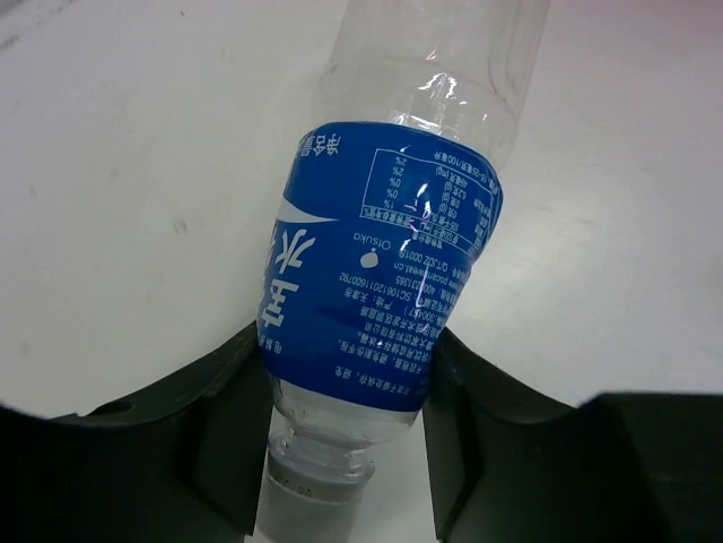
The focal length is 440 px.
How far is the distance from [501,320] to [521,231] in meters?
0.047

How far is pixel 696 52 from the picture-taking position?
23.7 centimetres

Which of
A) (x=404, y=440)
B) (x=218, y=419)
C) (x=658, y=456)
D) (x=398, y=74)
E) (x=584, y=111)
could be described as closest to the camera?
(x=658, y=456)

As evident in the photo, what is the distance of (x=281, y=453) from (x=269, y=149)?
0.156 m

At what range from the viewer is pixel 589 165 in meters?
0.229

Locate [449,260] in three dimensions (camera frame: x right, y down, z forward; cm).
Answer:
(2.1, -0.4, 11.1)

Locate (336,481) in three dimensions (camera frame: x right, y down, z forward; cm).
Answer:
(-0.8, 5.9, 12.7)

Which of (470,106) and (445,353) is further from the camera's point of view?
(470,106)

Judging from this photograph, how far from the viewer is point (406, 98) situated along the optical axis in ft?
0.500

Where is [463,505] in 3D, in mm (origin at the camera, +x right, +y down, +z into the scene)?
(18, 41, 78)

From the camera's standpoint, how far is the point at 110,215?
22.5 centimetres

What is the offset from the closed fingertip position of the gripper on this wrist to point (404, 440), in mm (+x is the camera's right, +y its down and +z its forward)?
(25, 62, 63)

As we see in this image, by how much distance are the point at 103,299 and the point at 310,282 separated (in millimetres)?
162

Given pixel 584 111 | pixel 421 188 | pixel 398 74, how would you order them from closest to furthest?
1. pixel 421 188
2. pixel 398 74
3. pixel 584 111

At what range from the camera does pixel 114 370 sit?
0.216 metres

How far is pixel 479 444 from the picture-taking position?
66 millimetres

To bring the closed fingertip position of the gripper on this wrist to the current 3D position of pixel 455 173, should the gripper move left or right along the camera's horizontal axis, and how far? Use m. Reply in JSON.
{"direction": "right", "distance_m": 0.029}

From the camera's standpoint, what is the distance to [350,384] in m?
0.106

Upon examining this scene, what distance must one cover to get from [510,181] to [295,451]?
0.559ft

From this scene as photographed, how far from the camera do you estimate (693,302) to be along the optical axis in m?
0.220

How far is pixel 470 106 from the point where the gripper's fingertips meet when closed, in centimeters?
9.0

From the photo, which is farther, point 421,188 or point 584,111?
point 584,111

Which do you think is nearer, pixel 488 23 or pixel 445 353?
pixel 445 353

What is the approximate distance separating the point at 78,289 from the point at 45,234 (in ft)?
0.111

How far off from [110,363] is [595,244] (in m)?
0.251

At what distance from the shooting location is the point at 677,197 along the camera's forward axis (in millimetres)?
227

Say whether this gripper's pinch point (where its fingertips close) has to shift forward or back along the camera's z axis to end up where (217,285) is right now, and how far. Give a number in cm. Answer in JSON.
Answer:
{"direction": "forward", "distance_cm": 7.1}
